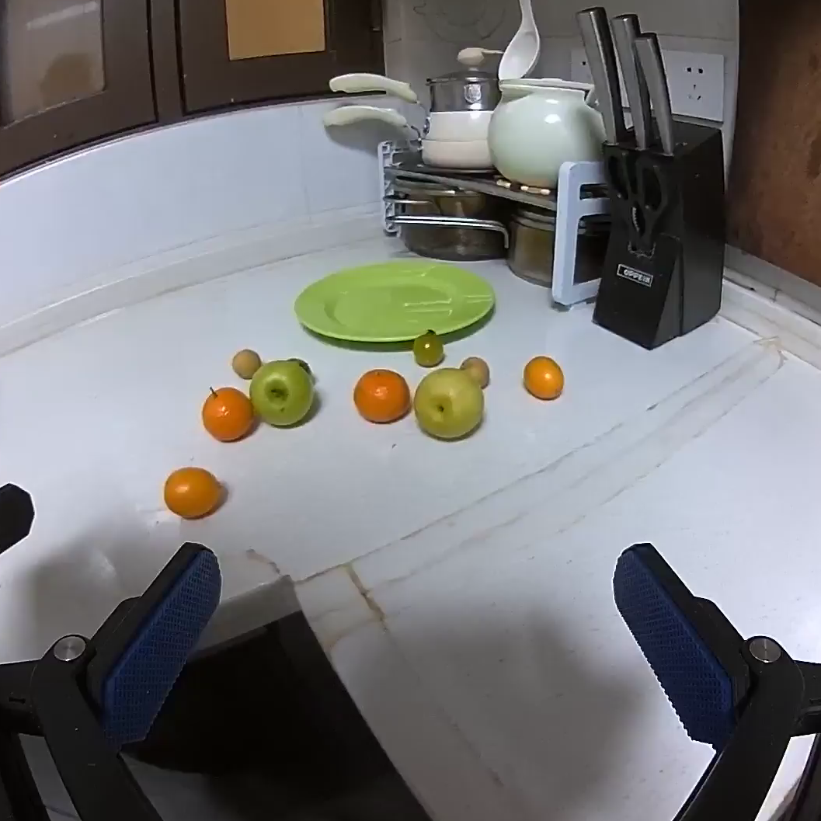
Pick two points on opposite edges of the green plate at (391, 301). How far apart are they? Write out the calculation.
Physical size ≈ 22.0 cm
Opposite edges: (297, 316), (490, 287)
Size in the image = √((490 - 297)² + (316 - 287)²) = 195 px
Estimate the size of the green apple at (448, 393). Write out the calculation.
Physical size ≈ 4.9 cm
Opposite edges: (448, 368), (448, 439)
Size in the image = 439 - 368 = 71 px
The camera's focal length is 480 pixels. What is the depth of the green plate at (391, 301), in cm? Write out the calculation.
Distance = focal length × physical size / size in the image = 480 × 22.0 / 195 = 54.2 cm
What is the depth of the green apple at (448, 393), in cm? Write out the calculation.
Distance = focal length × physical size / size in the image = 480 × 4.9 / 71 = 33.1 cm
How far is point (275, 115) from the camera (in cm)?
61.6
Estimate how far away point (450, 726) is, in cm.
18.1
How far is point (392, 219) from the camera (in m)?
0.620
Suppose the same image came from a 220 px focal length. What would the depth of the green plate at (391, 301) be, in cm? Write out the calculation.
Distance = focal length × physical size / size in the image = 220 × 22.0 / 195 = 24.8 cm
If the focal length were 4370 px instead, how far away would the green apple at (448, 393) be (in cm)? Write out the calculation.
Distance = focal length × physical size / size in the image = 4370 × 4.9 / 71 = 301.6 cm
